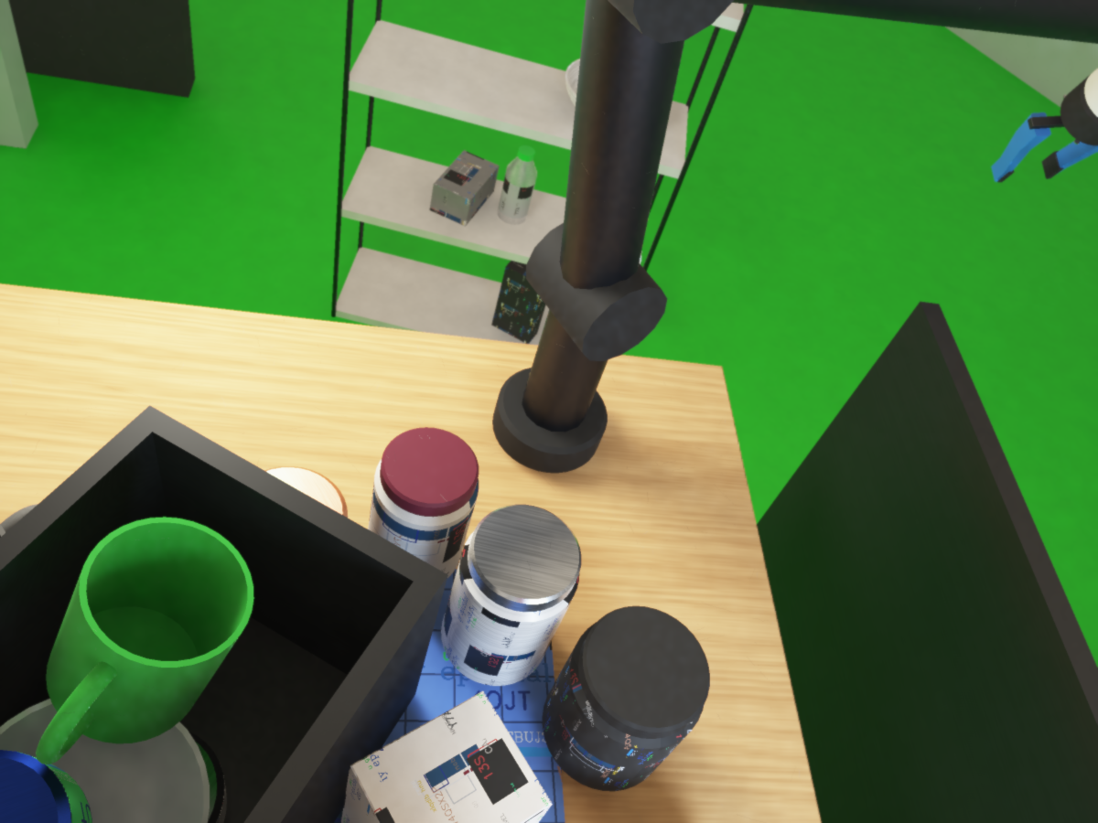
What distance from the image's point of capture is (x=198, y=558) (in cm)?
49.0

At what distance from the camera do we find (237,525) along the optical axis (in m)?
0.554

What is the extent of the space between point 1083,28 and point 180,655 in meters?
0.685

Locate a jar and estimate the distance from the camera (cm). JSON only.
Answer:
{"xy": [425, 495], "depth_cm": 60.1}

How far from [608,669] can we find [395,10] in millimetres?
2544

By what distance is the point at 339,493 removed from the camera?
0.683 metres

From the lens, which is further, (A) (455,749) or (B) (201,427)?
(B) (201,427)

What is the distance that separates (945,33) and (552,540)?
3.499 meters

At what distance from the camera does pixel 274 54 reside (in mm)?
2419

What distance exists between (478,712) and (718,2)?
0.393 metres

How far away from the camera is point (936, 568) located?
31.55 inches

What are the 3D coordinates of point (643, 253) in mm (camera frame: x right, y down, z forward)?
(229, -381, 2237)

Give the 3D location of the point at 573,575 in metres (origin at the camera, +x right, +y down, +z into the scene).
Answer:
(0.015, 0.102, 0.575)

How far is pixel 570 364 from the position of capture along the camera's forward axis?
70.1 cm

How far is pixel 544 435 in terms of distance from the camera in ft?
2.492

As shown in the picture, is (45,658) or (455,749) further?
(45,658)

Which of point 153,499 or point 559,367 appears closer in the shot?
point 153,499

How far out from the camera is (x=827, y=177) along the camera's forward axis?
2625 millimetres
